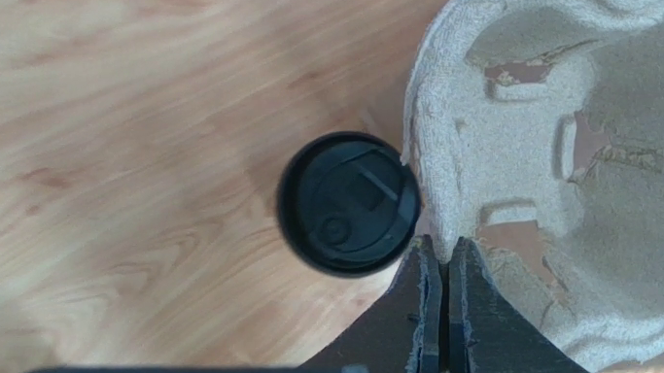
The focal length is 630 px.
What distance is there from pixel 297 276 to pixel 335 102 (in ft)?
0.440

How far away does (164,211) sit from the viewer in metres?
0.453

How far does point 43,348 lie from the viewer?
42.5 cm

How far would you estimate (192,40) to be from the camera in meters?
0.472

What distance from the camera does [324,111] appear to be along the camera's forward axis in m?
0.488

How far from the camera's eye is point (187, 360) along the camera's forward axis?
17.44 inches

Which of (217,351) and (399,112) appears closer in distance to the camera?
(217,351)

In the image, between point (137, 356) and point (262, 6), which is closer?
point (137, 356)

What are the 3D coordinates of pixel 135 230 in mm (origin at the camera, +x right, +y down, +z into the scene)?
(-126, 29, 447)

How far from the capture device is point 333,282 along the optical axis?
472 mm

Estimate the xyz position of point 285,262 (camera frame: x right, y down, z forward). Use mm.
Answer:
(-31, 54, 466)

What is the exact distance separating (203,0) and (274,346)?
25.3cm

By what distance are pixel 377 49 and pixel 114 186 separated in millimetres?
217

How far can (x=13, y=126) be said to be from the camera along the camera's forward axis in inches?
17.28

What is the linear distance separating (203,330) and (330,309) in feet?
0.284

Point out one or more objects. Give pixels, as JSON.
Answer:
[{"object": "pulp tray", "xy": [637, 156]}]

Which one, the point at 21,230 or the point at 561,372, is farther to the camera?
the point at 21,230

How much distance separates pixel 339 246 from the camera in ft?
1.208
